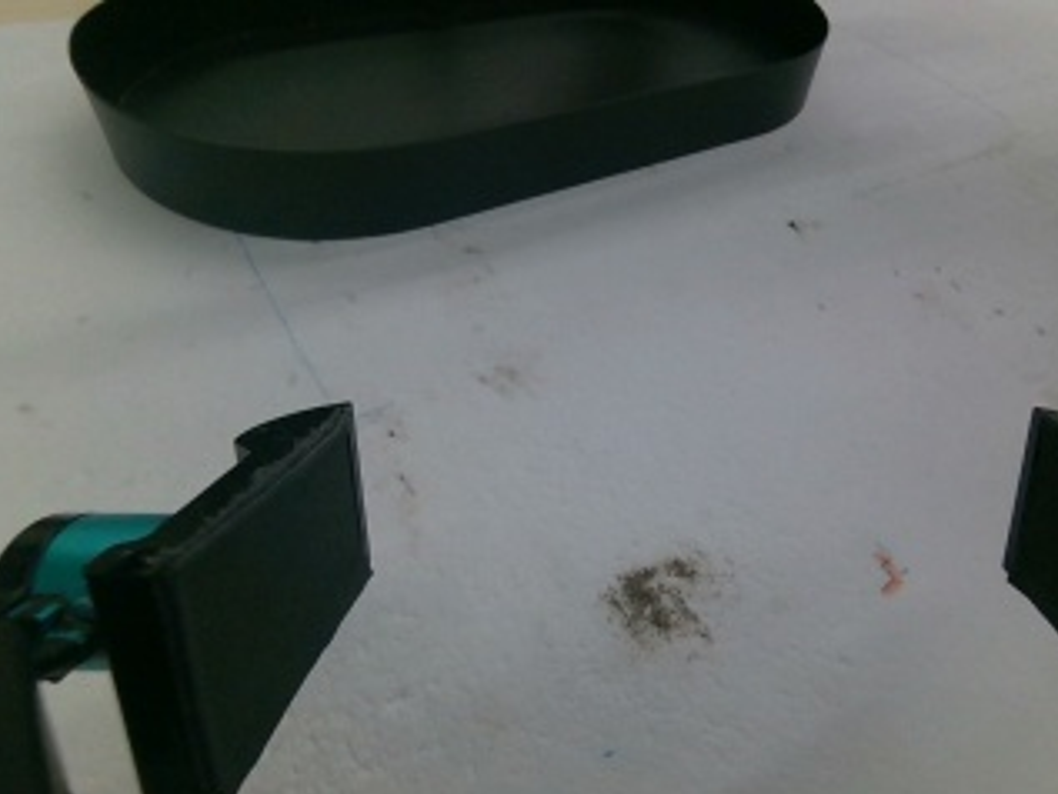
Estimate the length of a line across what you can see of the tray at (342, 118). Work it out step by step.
Actual span ≈ 24.5 cm
Edge pixels: (101, 120), (785, 120)
Span in the image = 785 - 101 = 684 px
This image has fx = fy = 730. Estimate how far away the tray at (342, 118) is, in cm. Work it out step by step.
Distance = focal length * actual span / span in the image = 730 * 24.5 / 684 = 26.1 cm
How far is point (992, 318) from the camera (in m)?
0.241
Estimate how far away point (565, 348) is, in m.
0.208
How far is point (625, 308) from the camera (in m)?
0.223
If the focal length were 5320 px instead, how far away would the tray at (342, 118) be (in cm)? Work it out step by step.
Distance = focal length * actual span / span in the image = 5320 * 24.5 / 684 = 190.6 cm
